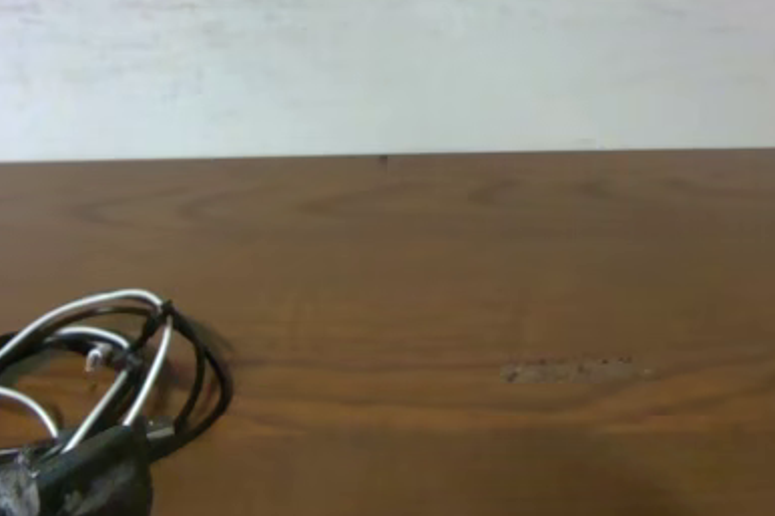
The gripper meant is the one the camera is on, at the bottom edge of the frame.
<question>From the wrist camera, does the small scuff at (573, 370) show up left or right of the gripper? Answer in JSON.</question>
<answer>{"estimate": "right"}</answer>
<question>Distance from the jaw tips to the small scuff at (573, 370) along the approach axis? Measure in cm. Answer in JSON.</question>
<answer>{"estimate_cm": 23.1}</answer>
